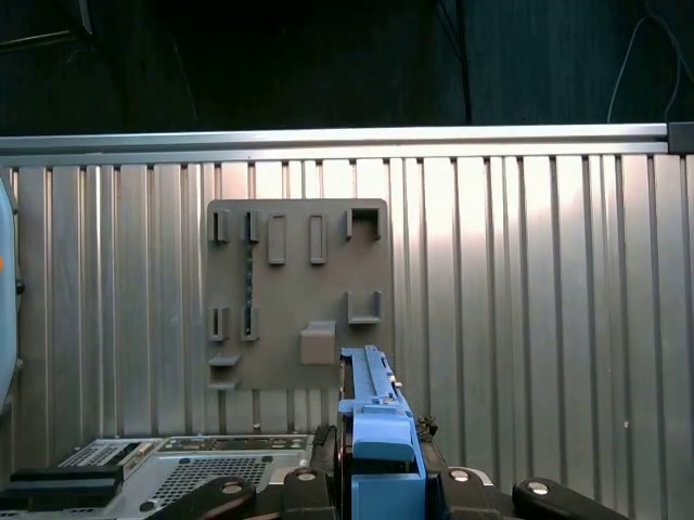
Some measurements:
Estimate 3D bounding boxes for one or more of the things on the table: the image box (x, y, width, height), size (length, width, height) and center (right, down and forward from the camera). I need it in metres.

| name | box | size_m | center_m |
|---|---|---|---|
| gray plastic fixture board | [206, 199, 188, 191] | [0.215, 0.211, 0.146] | [-0.053, 0.037, 0.427] |

